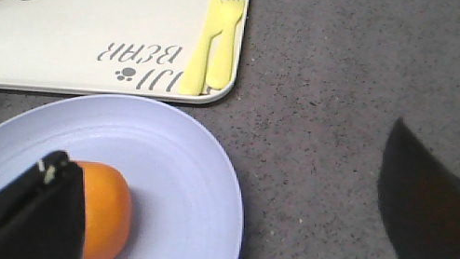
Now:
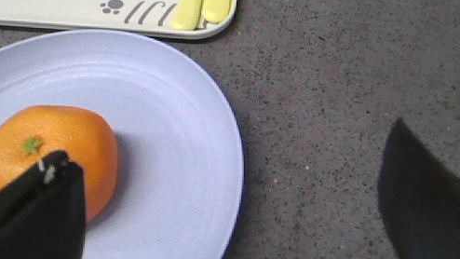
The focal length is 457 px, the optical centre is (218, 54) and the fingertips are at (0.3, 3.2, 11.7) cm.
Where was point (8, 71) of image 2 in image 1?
[32, 132]
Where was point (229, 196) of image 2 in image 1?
[230, 244]
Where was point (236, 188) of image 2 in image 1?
[237, 237]
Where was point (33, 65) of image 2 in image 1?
[55, 127]
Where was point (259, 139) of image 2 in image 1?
[257, 194]
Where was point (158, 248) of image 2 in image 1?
out of view
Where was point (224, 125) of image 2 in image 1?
[226, 179]
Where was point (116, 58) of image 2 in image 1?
[129, 120]
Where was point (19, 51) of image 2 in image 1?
[41, 114]
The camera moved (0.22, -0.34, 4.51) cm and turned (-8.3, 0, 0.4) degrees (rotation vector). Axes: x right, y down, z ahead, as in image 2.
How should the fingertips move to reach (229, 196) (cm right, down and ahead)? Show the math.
In image 1: (230, 244)
Lens distortion: small
Without the rotation = (230, 244) rotated by (8.3, 0, -0.4) degrees = (230, 170)
Parallax in y = 170 - 196 = -26 px
Pixels from centre = 170 - 54 = 116 px
Depth = (focal length · move down - pixels from centre · move ahead) / parallax = (457 · (-0.34) - 116 · 4.51) / (-26) = (-155.38 - 523.16) / (-26) = -678.54 / (-26) = 26.1 cm
Right of the camera = (x - centre x) · depth / focal length = (229 - 218) · 26.1 / 457 = 0.6 cm
Down from the camera = (y - centre y) · depth / focal length = (196 - 54) · 26.1 / 457 = 8.1 cm
Offset = (right, down, depth) - fingertips = (0.6, 8.1, 26.1) - (0.3, 3.2, 11.7) = (0.3, 4.9, 14.4) cm
Is that point where the fingertips would close? no
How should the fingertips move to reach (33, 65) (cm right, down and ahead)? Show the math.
In image 1: (55, 127)
Lens distortion: small
Without the rotation = (55, 127) rotated by (8.3, 0, -0.4) degrees = (57, 61)
Parallax in x = 57 - 33 = 24 px
Pixels from centre = 57 - 218 = -161 px
Depth = (focal length · move right - pixels from centre · move ahead) / parallax = (457 · 0.22 - (-161) · 4.51) / 24 = (100.54 - (-726.11)) / 24 = 826.65 / 24 = 34.4 cm
Right of the camera ≈ -13.8 cm
Down from the camera ≈ 0.8 cm
Offset = (right, down, depth) - fingertips = (-13.8, 0.8, 34.4) - (0.3, 3.2, 11.7) = (-14.1, -2.4, 22.7) cm
Is that point where the fingertips would close? no
